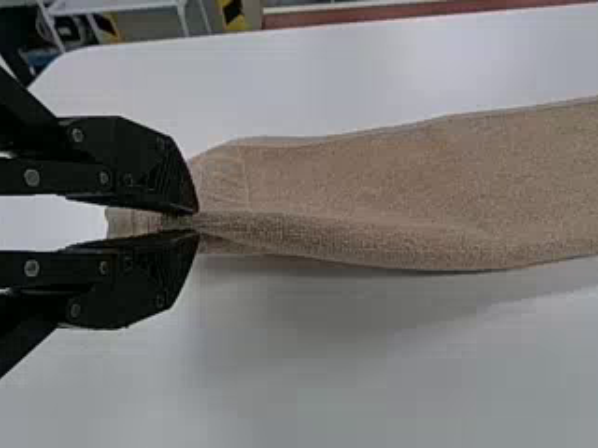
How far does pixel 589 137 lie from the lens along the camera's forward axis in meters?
0.302

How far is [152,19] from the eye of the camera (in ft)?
6.641

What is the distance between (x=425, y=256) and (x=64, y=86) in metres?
0.448

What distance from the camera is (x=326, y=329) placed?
0.755 ft

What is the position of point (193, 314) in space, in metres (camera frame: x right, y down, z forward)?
(-0.063, 0.054, 0.249)

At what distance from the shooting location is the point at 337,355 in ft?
0.717

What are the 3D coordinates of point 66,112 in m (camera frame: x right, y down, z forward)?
(-0.236, -0.114, 0.433)

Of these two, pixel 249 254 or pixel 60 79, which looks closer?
pixel 249 254

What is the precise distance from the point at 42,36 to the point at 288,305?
8.359 feet

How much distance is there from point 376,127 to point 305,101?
8.3 cm

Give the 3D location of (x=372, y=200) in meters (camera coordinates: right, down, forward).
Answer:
(0.053, -0.017, 0.285)

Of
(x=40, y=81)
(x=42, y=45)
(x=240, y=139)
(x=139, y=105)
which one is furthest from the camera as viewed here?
(x=42, y=45)

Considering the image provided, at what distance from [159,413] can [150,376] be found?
0.023m

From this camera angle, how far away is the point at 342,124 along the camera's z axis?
14.44 inches

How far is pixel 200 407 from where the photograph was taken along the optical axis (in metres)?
0.209

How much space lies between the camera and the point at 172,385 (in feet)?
0.720

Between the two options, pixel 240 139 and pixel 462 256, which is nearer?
pixel 462 256

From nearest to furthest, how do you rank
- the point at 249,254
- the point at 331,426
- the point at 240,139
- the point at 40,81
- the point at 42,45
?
1. the point at 331,426
2. the point at 249,254
3. the point at 240,139
4. the point at 40,81
5. the point at 42,45

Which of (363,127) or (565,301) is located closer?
(565,301)

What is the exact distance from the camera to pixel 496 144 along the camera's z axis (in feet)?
1.006

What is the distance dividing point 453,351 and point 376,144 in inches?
6.82

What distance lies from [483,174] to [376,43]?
259 mm

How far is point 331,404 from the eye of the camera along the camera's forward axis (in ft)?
0.659
